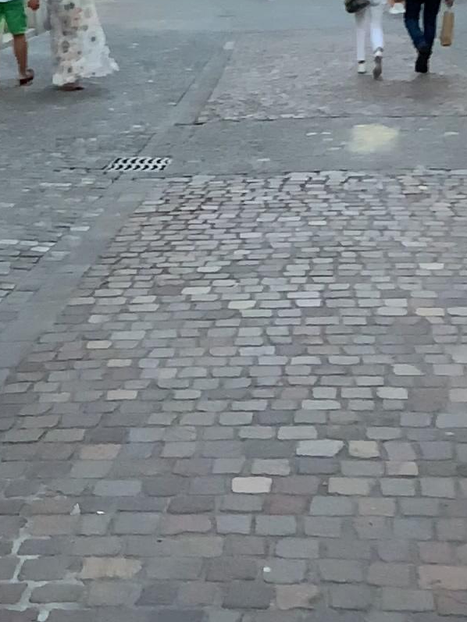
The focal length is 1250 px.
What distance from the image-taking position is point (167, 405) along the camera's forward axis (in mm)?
3602

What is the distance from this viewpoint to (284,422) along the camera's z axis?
3.44 meters

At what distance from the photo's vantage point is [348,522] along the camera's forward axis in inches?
112

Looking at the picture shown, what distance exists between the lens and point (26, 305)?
456 centimetres

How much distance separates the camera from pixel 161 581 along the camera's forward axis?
2618 millimetres
